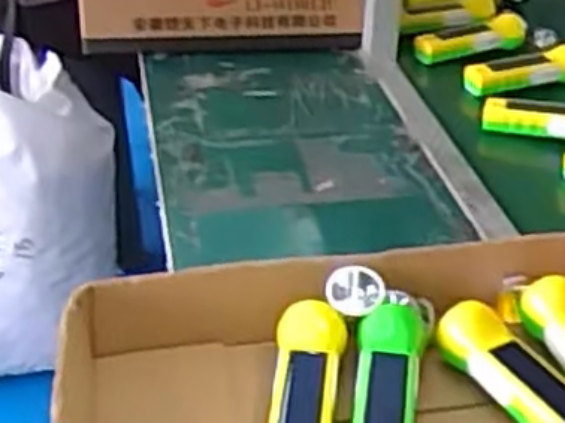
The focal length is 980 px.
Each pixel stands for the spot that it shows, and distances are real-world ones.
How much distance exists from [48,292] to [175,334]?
95.0cm

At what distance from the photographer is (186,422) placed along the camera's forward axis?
30.83 inches

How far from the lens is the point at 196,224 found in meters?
0.95

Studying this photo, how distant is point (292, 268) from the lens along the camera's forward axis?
754 millimetres

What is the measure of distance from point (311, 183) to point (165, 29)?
36.8 centimetres

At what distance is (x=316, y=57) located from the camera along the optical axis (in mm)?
1282

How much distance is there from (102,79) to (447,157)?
103.9 cm

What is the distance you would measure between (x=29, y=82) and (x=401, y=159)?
952 millimetres

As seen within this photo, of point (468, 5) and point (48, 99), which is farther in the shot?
point (48, 99)

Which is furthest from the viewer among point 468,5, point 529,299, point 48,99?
point 48,99

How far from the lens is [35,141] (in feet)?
5.43

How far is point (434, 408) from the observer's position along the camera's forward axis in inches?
28.70

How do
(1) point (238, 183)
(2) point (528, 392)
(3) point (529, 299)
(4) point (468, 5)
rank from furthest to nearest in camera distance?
(4) point (468, 5), (1) point (238, 183), (3) point (529, 299), (2) point (528, 392)

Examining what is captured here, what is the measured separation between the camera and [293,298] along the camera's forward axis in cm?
76.4

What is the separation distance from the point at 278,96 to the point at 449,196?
0.30 meters

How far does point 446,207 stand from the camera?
974mm

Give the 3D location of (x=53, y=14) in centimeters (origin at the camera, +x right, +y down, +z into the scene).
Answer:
(-41.1, -35.5, 178.9)

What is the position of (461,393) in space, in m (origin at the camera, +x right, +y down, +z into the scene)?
(0.134, 0.137, 0.737)

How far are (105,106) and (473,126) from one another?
0.95 meters

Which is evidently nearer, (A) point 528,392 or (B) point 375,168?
(A) point 528,392

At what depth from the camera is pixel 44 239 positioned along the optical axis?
1648 mm

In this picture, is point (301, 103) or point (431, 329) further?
point (301, 103)

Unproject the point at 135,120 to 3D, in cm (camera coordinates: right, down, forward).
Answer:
(-30.6, -19.1, 207.9)
